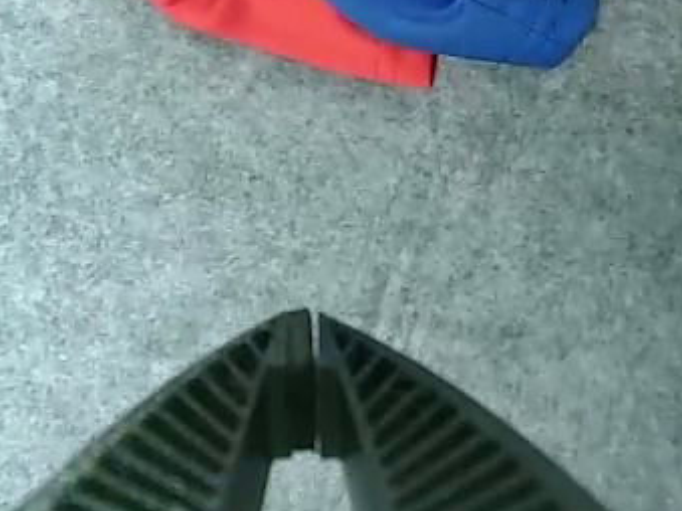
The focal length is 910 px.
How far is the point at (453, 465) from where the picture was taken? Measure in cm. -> About 10.3 cm.
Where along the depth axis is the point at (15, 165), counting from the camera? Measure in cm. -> About 29.5 cm.
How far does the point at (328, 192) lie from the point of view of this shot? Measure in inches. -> About 11.2 in.
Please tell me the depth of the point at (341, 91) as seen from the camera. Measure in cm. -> About 28.5 cm.
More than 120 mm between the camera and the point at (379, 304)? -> Yes.
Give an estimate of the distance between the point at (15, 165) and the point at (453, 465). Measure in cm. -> About 23.1 cm.
